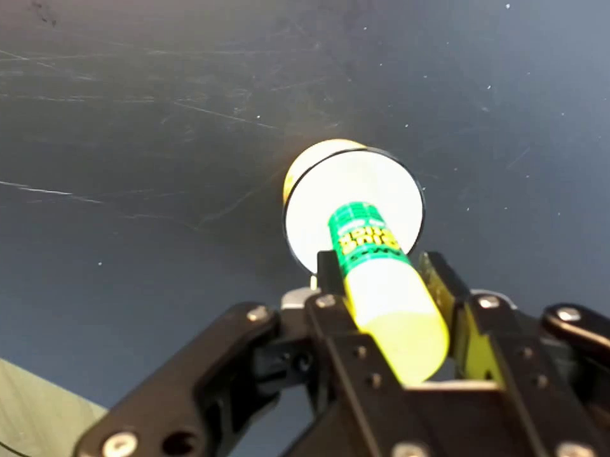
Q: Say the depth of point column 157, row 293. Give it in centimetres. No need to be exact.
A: 41 centimeters
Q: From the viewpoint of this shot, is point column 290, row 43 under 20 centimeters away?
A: No
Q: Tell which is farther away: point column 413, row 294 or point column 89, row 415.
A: Point column 89, row 415
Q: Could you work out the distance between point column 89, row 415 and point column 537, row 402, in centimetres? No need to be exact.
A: 150 centimeters
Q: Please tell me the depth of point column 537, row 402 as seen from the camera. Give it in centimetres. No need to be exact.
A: 8 centimeters
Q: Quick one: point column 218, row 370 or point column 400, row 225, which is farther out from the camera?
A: Point column 400, row 225
